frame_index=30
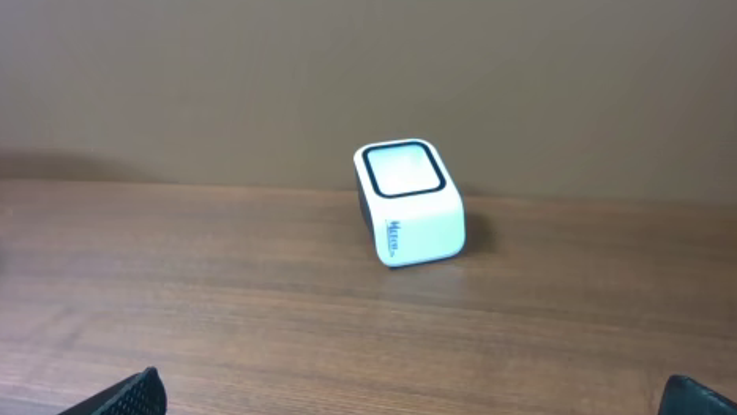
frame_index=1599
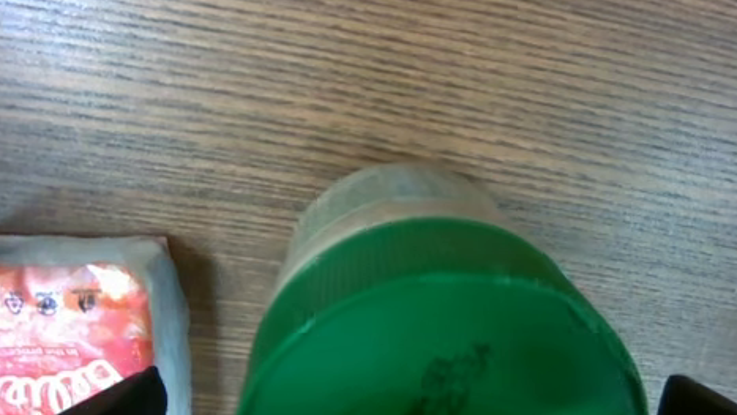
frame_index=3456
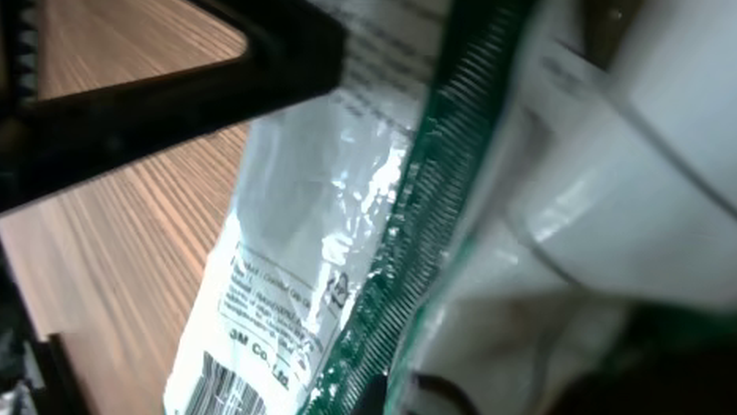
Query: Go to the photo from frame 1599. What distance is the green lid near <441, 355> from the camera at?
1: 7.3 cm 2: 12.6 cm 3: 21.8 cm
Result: 1
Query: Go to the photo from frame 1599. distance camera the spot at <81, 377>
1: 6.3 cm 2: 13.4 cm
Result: 2
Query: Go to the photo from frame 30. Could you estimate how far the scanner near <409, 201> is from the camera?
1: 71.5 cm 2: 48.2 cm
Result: 2
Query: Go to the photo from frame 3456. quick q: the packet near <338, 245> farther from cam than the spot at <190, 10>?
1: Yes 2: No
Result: 2
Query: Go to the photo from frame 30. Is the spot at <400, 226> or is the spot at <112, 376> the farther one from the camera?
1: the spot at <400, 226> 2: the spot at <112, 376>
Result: 1
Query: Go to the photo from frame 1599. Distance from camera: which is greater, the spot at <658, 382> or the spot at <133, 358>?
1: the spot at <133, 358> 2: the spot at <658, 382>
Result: 2
